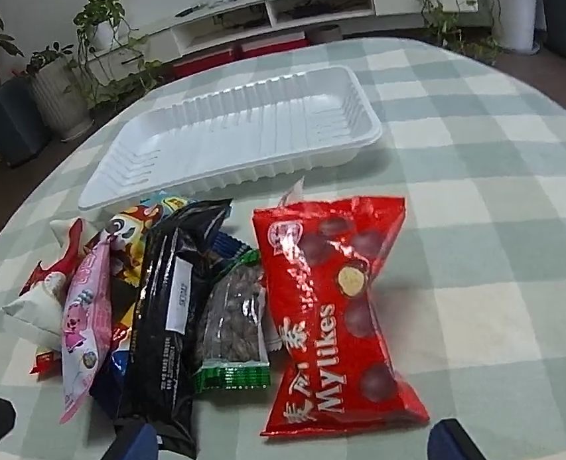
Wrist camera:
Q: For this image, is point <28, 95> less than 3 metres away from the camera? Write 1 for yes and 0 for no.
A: 1
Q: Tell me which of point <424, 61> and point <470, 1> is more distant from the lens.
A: point <470, 1>
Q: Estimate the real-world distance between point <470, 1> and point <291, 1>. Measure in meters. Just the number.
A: 0.9
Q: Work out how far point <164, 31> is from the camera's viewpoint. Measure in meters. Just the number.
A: 1.9
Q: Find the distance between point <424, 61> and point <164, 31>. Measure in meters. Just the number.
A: 1.8
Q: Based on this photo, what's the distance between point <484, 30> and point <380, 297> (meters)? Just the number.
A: 2.3
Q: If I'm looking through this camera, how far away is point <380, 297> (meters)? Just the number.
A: 0.2
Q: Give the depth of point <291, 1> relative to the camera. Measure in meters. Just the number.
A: 1.9
